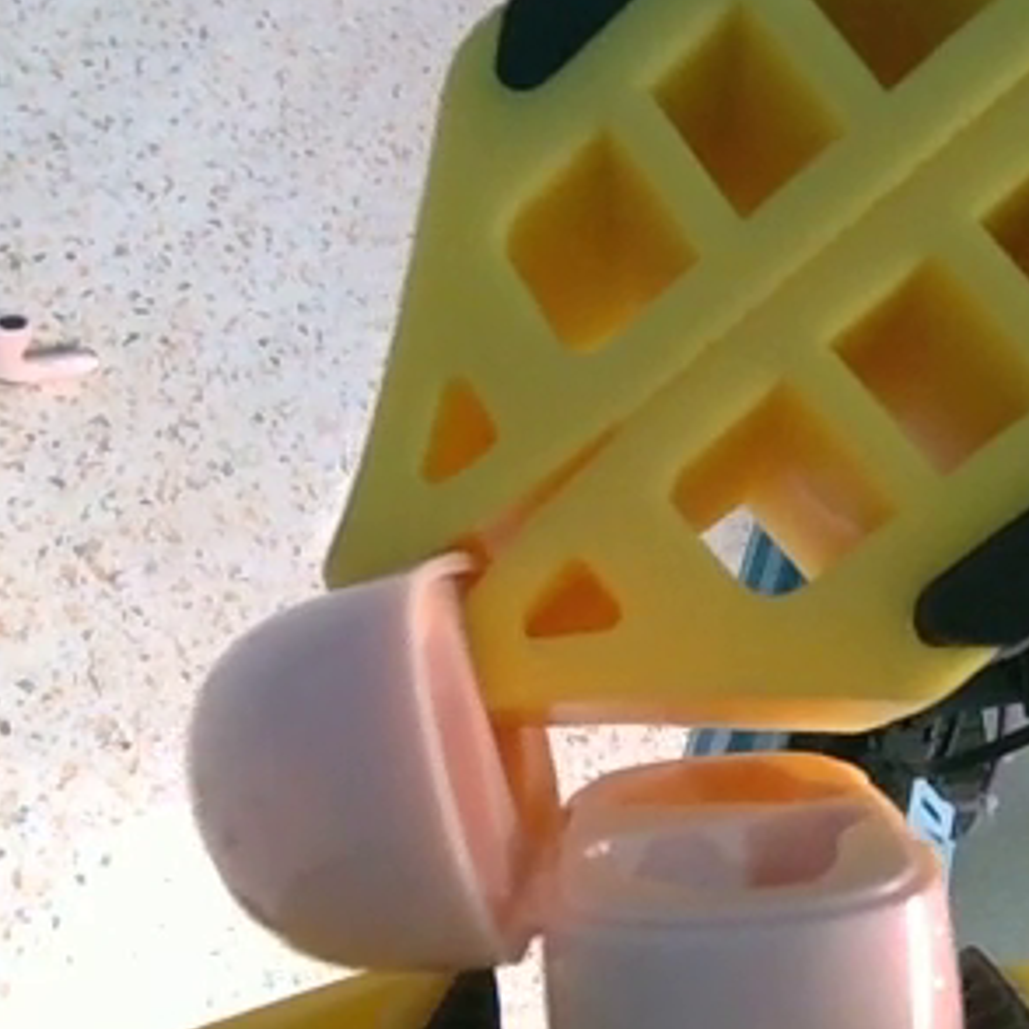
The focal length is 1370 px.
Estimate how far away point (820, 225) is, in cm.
7.8
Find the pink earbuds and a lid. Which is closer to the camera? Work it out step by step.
Pink earbuds: at (12, 344), depth ≈ 28.8 cm
Lid: at (344, 796), depth ≈ 6.7 cm
Compare the depths: 6.7 < 28.8
Closer to the camera: lid
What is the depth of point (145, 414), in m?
0.32
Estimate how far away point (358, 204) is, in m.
0.39
